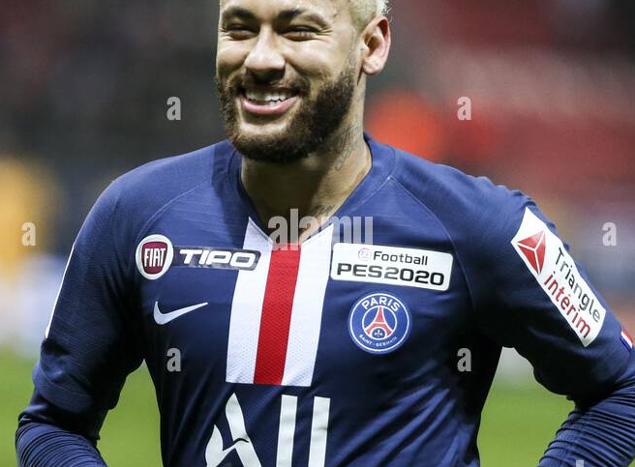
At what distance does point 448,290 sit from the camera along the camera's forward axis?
9.65ft

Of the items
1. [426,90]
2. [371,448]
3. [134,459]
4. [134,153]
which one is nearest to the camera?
[371,448]

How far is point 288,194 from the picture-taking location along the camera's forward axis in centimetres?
302

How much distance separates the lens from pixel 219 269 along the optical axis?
2.97 meters

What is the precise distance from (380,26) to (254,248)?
555mm

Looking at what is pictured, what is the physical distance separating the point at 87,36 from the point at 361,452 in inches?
592

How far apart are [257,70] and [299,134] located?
0.16 m

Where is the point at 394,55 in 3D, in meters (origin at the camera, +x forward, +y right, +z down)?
(18.73, 1.01, -2.33)

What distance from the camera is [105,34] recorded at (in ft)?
57.0

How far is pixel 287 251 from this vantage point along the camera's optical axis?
2993 millimetres

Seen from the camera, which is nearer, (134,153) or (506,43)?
(134,153)

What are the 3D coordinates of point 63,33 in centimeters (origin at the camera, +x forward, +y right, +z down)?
(1733, -308, -243)

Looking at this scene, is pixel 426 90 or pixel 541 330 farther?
pixel 426 90

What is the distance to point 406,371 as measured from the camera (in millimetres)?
2902

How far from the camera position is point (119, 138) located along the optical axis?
1614 cm

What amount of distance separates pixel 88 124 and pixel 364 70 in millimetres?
13800

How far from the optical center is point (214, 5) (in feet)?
59.6

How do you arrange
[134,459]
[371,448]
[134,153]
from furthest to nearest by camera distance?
[134,153] → [134,459] → [371,448]

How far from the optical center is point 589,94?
1859cm

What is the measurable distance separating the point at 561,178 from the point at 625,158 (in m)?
1.02

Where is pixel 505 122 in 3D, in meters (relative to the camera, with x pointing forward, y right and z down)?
(18.65, 2.46, -1.46)

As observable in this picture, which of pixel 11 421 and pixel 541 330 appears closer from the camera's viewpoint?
pixel 541 330

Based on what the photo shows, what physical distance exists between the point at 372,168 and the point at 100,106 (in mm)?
14013
